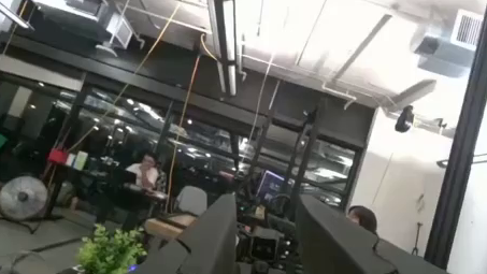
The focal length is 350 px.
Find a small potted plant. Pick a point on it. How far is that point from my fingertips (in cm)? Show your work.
Where the fingertips would meet: pixel (268, 212), depth ≈ 11.0 cm
Small potted plant: pixel (111, 251), depth ≈ 66.3 cm
Ahead = object depth − fingertip depth = 66.3 − 11.0 = 55.3 cm
Right of the fingertips ≈ -25.0 cm
Down from the fingertips ≈ 17.3 cm
Straight-line distance = √(ahead² + right² + down²) = √(55.3² + (-25.0)² + 17.3²) = 63.1 cm
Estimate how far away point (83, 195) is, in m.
4.420
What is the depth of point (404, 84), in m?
3.730
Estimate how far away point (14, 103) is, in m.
4.615
